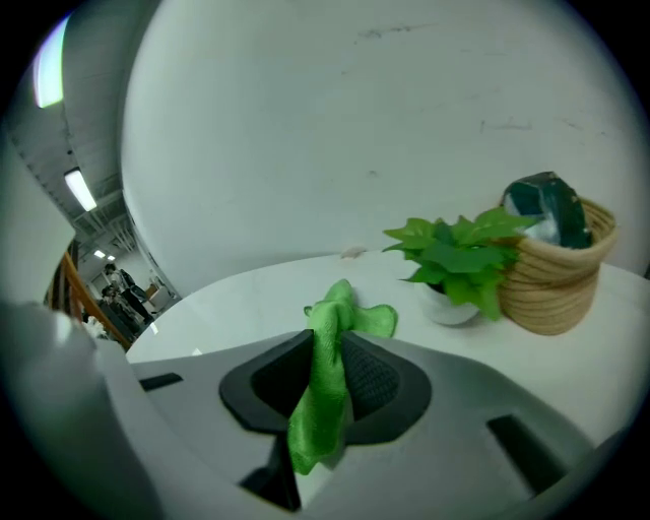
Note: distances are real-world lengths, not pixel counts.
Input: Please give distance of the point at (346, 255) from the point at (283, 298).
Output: 13.8 cm
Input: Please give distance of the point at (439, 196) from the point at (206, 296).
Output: 55.3 cm
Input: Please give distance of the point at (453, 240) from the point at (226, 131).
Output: 42.2 cm
